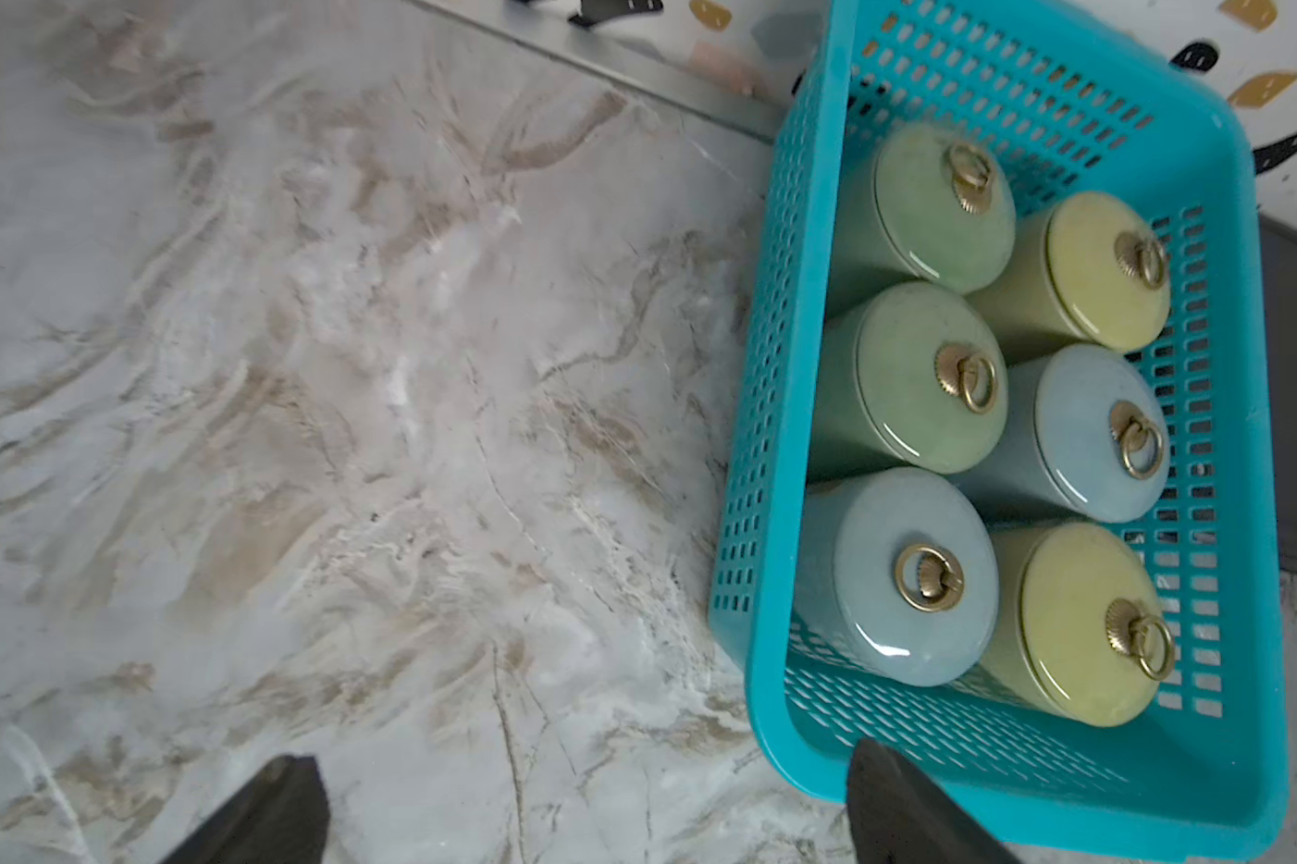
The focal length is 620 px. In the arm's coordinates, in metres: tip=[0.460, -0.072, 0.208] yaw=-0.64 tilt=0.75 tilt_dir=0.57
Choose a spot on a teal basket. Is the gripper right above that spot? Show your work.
Teal basket: pixel (952, 46)
Spot straight below the gripper: (453, 647)
Error right in the picture ≈ 0.227 m
Error up in the picture ≈ 0.273 m
Picture right, in the arm's axes = (cos(yaw), sin(yaw)) = (cos(-0.64), sin(-0.64)) = (0.802, -0.597)
Picture up, in the arm's axes = (-sin(yaw), cos(yaw)) = (0.597, 0.802)
Move = error right * picture right + error up * picture up = 0.227 * (0.802, -0.597) + 0.273 * (0.597, 0.802) = (0.345, 0.083) m
New position = tip + move = (0.460, -0.072) + (0.345, 0.083) = (0.805, 0.011) m
Distance to move = sqrt(0.345^2 + 0.083^2) = 0.355 m
Lined up (within 0.02 m)? 0.355 >= 0.02, so no
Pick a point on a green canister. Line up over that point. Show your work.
Green canister: pixel (927, 216)
Spot straight below the gripper: (453, 647)
Error right in the picture ≈ 0.188 m
Error up in the picture ≈ 0.173 m
Picture right, in the arm's axes = (cos(yaw), sin(yaw)) = (cos(-0.64), sin(-0.64)) = (0.802, -0.597)
Picture up, in the arm's axes = (-sin(yaw), cos(yaw)) = (0.597, 0.802)
Move = error right * picture right + error up * picture up = 0.188 * (0.802, -0.597) + 0.173 * (0.597, 0.802) = (0.254, 0.027) m
New position = tip + move = (0.460, -0.072) + (0.254, 0.027) = (0.714, -0.045) m
Distance to move = sqrt(0.254^2 + 0.027^2) = 0.255 m
Lined up already (within 0.02 m)? 0.255 >= 0.02, so no
